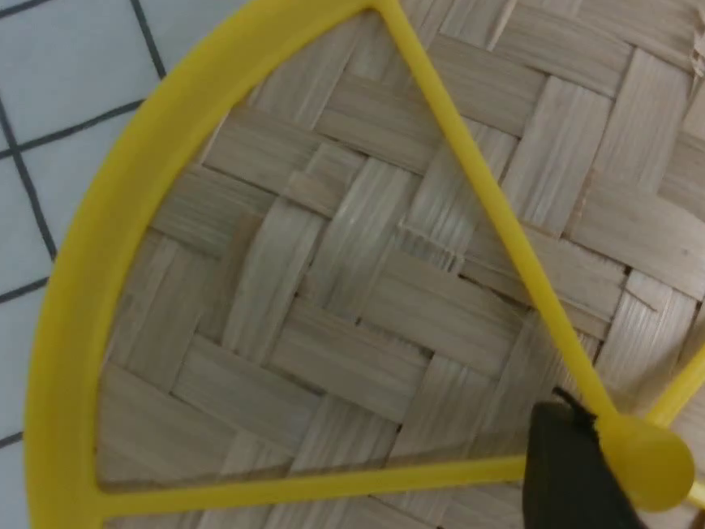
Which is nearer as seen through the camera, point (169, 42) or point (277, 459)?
point (277, 459)

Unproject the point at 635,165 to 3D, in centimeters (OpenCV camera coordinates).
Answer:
(5.6, -2.0, 14.4)

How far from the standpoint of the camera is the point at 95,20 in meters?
0.23

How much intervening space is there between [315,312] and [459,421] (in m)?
0.03

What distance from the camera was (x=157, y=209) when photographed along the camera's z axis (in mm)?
148

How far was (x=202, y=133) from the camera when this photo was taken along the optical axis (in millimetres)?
149

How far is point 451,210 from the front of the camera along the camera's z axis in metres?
0.14

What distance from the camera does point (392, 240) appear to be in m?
0.14

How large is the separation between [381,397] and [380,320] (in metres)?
0.01

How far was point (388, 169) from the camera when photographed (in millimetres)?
144

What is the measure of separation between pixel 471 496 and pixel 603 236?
0.184ft

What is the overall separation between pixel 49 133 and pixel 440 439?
0.514 feet

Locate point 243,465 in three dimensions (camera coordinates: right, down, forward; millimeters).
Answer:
(-21, 38, 140)

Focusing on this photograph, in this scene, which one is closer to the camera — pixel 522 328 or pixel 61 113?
pixel 522 328

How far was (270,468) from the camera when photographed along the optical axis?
140mm

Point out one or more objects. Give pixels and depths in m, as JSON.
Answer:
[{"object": "lid", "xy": [337, 295], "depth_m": 0.141}]

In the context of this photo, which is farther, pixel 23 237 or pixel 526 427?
pixel 23 237

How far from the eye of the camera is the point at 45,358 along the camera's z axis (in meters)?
0.14
